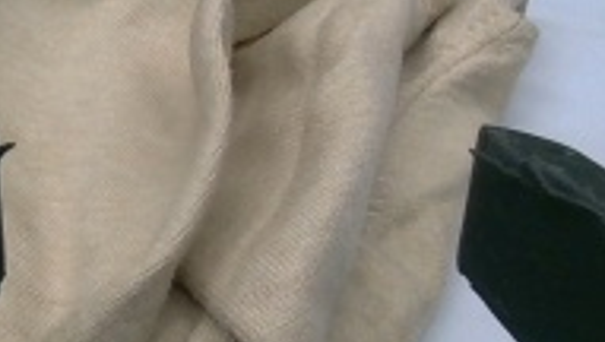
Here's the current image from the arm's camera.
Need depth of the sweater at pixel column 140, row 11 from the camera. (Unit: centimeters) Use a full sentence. The sweater at pixel column 140, row 11 appears at a camera distance of 24.4 cm.
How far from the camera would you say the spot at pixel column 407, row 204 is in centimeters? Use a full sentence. The spot at pixel column 407, row 204 lies at roughly 21.1 cm from the camera.
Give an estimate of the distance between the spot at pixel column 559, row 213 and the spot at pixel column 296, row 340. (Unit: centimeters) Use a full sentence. The segment joining the spot at pixel column 559, row 213 and the spot at pixel column 296, row 340 has a length of 6.3 cm.
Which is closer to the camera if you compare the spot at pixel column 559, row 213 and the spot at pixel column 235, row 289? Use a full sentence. Looking at the spot at pixel column 559, row 213 and the spot at pixel column 235, row 289, the camera sits closer to the spot at pixel column 559, row 213.
